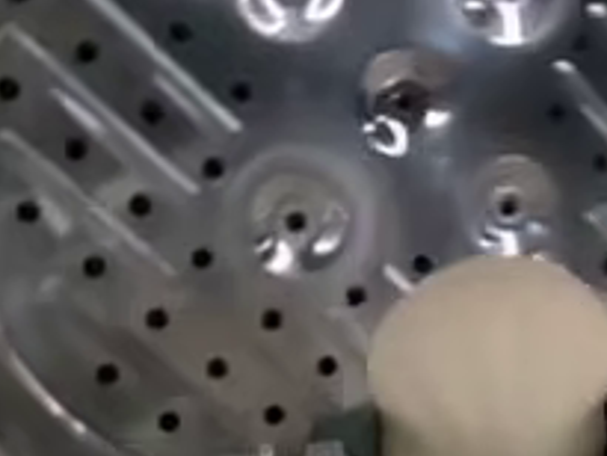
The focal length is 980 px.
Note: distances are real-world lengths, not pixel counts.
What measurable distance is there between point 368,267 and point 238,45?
8.2cm

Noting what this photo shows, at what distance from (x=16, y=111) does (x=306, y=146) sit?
3.34 inches

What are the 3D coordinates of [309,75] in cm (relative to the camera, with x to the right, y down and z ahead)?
(0.3, -4.8, 30.7)

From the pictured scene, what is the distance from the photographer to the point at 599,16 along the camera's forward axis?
322mm

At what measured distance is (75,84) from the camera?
11.58 inches

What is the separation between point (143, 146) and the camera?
11.84 inches

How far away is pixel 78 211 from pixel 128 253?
0.02 meters

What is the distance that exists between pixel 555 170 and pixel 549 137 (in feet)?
0.04

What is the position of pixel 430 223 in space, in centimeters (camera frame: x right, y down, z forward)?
(4.3, -0.2, 32.3)

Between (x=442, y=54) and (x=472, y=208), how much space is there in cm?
5.3

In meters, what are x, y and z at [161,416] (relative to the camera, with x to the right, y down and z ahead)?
(-0.043, 0.059, 0.319)

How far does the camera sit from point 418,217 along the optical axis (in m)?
0.32

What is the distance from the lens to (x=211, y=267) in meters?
0.31

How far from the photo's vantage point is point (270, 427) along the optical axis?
325mm

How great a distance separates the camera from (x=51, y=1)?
11.35 inches

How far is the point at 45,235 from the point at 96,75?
0.162ft

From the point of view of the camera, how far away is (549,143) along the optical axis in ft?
1.07

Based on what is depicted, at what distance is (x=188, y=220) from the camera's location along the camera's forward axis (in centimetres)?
30.7
